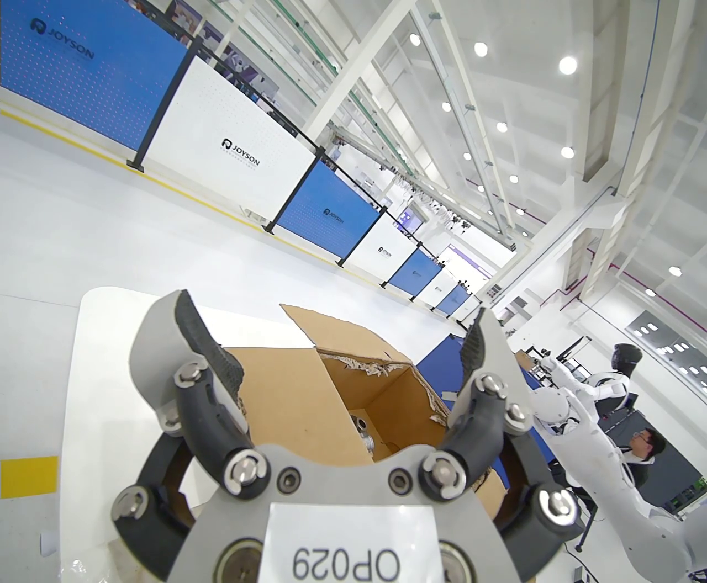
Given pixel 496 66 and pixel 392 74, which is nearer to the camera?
pixel 496 66

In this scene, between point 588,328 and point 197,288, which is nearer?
point 197,288

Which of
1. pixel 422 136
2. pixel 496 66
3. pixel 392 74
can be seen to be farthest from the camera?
pixel 422 136

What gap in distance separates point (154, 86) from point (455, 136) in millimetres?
8452

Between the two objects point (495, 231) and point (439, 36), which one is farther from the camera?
point (495, 231)

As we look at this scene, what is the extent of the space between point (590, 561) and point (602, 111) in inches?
278.93

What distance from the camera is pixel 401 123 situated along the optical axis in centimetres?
811.2

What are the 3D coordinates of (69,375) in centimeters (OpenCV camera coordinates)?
(-30.4, 8.6, 27.2)

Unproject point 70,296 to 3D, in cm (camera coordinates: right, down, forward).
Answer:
(-107.9, -0.5, 97.9)

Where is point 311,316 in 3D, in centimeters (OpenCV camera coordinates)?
(-5.3, 3.1, 44.1)

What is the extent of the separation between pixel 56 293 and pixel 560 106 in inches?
309.79

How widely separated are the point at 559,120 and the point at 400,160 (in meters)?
4.37

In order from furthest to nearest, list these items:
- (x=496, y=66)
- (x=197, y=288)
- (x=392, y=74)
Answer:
1. (x=392, y=74)
2. (x=496, y=66)
3. (x=197, y=288)

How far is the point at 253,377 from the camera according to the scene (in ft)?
0.81

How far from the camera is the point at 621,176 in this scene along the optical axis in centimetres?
538.9

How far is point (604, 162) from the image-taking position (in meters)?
5.92

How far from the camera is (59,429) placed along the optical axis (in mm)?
232

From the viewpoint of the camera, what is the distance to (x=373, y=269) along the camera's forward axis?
4811 mm

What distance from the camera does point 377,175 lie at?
28.855 feet

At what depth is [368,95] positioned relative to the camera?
7186 mm

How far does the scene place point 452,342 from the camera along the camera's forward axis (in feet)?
4.23

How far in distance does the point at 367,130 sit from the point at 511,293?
6.62 m

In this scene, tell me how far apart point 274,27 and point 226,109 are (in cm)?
743.0
